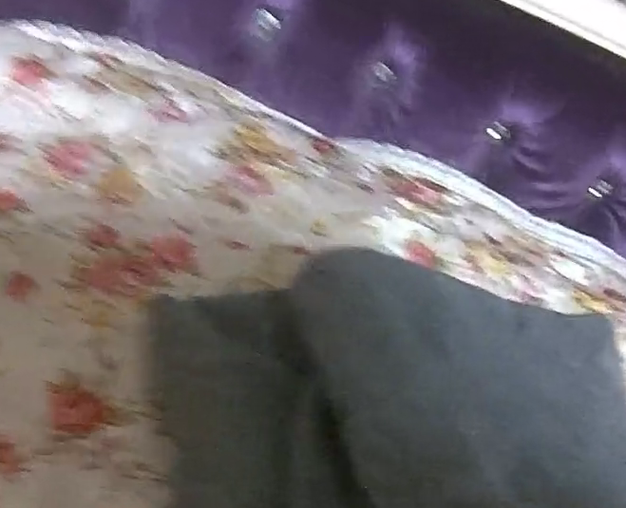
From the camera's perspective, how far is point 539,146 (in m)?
0.493

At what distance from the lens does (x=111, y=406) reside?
24.7 centimetres

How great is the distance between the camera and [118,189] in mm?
336

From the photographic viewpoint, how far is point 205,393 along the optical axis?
0.258 meters

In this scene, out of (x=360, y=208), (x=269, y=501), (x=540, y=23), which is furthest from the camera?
(x=540, y=23)

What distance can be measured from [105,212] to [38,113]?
2.81 inches

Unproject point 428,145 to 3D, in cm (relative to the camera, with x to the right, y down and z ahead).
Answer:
(8.0, -7.8, 49.5)

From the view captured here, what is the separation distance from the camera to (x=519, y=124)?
48.7 cm

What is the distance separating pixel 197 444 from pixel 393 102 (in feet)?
1.024

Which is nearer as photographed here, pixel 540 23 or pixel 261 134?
pixel 261 134

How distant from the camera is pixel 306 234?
1.232 ft

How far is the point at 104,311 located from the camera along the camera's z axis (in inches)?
10.97

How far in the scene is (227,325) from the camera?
292 millimetres

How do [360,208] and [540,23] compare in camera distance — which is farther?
[540,23]

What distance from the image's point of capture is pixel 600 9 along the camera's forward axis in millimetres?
470

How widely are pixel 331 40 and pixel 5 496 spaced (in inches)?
14.03

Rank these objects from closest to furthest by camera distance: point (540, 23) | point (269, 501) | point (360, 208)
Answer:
point (269, 501) < point (360, 208) < point (540, 23)

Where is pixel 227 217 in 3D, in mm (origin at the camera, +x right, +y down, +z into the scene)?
(-43, -19, 357)

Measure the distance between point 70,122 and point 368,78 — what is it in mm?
212

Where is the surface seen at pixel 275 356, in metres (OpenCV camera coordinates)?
(-0.015, 0.041, 0.284)

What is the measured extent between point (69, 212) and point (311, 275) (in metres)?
0.115

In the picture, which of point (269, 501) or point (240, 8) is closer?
point (269, 501)

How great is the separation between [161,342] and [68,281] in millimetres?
48
